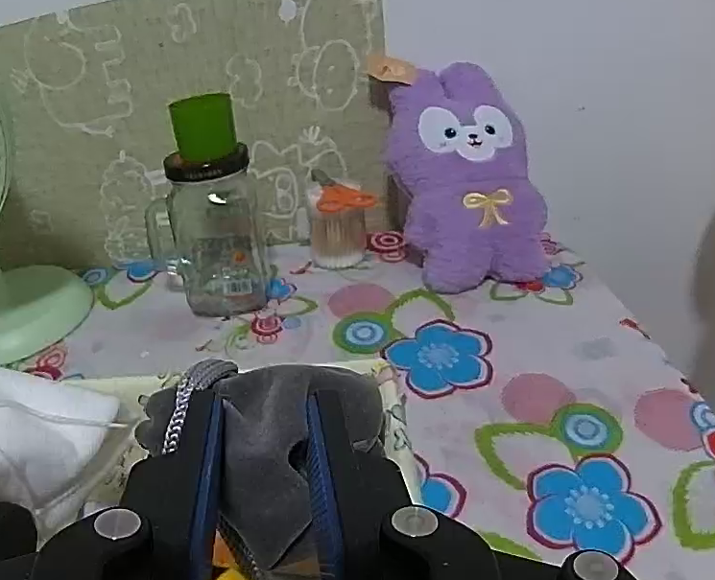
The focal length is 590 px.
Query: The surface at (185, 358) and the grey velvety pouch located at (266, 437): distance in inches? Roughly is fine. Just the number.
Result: 14
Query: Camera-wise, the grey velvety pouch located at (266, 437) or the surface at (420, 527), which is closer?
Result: surface at (420, 527)
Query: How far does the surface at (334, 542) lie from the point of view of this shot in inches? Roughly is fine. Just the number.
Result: 3
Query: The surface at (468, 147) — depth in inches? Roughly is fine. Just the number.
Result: 20
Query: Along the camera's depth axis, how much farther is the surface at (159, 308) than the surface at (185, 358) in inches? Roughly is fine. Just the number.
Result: 3
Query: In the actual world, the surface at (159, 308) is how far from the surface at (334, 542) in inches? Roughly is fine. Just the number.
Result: 19
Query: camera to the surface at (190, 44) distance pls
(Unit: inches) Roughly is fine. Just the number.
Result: 21
